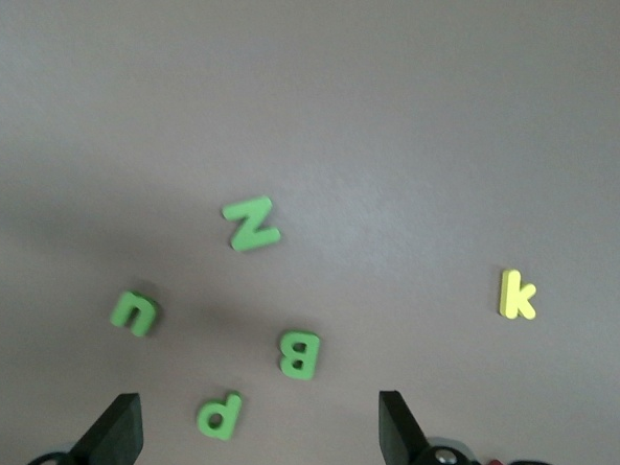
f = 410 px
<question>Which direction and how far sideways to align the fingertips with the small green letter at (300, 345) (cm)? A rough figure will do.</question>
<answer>right: 2 centimeters</answer>
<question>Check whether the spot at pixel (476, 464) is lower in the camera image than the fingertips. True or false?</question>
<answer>true</answer>
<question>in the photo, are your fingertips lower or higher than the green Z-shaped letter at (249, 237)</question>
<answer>lower</answer>
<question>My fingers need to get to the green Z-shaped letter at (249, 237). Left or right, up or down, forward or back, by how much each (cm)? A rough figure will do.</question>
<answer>left: 1 centimeter, up: 6 centimeters and forward: 10 centimeters</answer>
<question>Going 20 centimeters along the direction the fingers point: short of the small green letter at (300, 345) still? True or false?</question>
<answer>false</answer>
